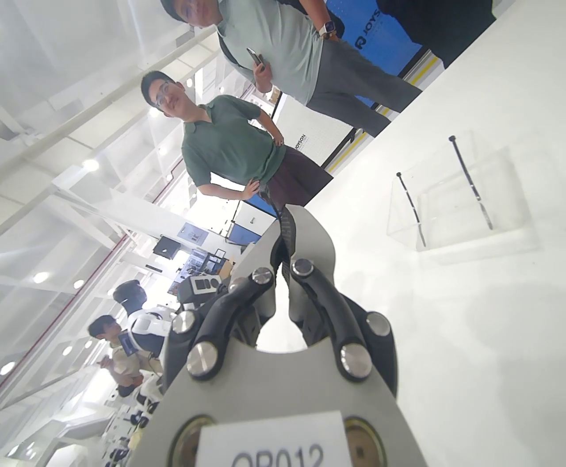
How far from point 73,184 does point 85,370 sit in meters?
3.674

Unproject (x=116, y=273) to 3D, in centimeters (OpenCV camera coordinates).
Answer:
(-363.7, 107.5, 419.0)

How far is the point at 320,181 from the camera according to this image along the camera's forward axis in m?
1.189

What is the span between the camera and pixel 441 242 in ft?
0.708

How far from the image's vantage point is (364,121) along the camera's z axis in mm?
1190

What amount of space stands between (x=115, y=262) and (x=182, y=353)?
5393 millimetres

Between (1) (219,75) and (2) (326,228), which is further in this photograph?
(1) (219,75)

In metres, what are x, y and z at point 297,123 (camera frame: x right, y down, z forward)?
(0.140, -1.223, 2.461)

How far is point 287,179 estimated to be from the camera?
115.4 cm

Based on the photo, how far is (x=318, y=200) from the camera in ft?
2.230

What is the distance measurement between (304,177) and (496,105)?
3.148ft

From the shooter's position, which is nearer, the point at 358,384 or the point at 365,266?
the point at 358,384

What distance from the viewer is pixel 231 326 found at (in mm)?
71

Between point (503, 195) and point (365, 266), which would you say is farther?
point (365, 266)

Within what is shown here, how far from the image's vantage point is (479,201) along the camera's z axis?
193 mm

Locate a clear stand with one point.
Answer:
[508,186]

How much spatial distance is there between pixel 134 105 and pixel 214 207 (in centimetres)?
227.4

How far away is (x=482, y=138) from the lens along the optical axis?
0.228 meters
